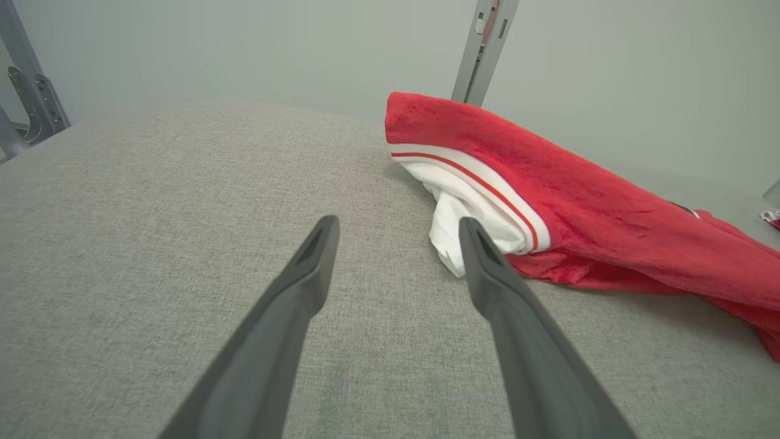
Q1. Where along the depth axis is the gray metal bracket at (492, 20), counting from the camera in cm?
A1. 58.8

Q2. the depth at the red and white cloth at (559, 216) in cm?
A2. 20.1

